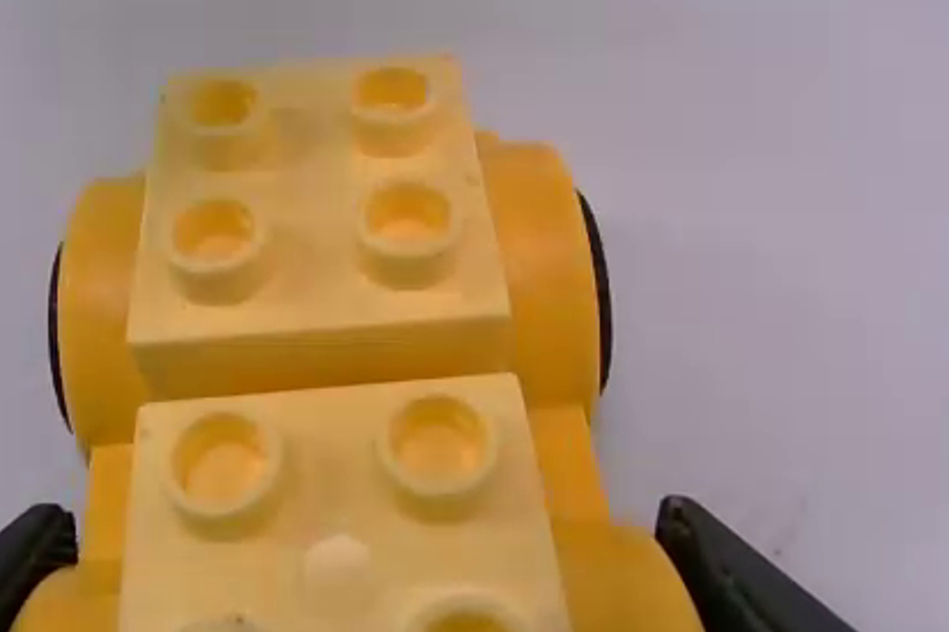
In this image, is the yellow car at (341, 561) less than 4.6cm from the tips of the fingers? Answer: yes
